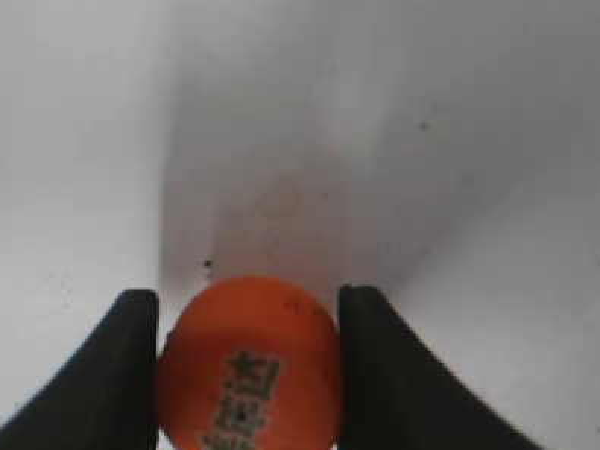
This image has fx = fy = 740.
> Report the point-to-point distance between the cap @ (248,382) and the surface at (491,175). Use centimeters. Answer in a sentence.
The real-world distance between the cap @ (248,382) and the surface at (491,175) is approximately 4.8 cm.
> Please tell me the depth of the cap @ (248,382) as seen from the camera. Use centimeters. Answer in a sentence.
The distance between the camera and the cap @ (248,382) comes out to 10.5 cm.
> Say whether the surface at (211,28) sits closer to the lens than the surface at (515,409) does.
Yes
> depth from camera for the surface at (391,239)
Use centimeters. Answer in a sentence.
The range from the camera to the surface at (391,239) is 12.2 cm.
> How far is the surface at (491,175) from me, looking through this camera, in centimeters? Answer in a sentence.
The distance from the camera to the surface at (491,175) is 11.6 cm.
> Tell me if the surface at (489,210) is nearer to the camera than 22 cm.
Yes
